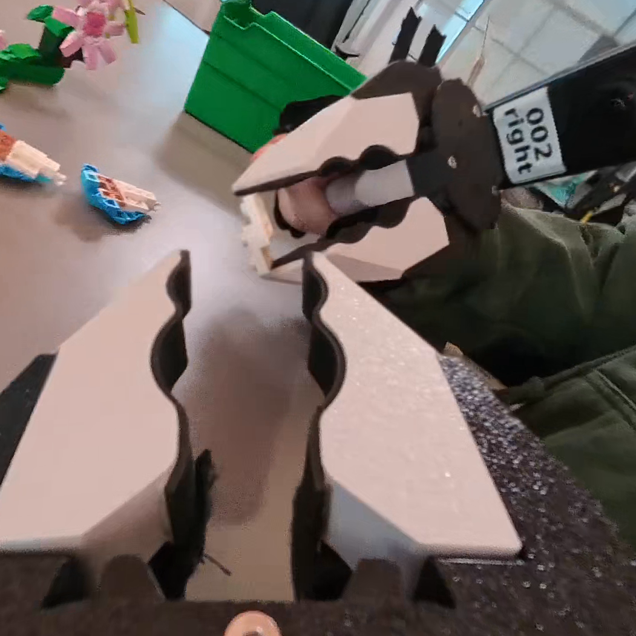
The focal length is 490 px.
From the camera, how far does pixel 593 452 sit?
274 mm

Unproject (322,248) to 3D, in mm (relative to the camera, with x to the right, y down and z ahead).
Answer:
(0, -24, 171)

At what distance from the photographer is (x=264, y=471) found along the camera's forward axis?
8.15 inches

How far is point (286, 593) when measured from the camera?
0.574 ft

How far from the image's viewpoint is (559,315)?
0.40m

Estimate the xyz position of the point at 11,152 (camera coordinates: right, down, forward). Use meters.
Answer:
(-0.161, -0.086, 0.231)

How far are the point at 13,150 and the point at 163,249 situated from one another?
93 millimetres

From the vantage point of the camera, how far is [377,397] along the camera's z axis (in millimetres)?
88

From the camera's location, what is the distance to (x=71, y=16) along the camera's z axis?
0.30 metres

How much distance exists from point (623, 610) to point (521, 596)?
0.01 meters

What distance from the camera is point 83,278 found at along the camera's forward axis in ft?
0.72

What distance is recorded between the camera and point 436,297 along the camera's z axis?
1.282ft
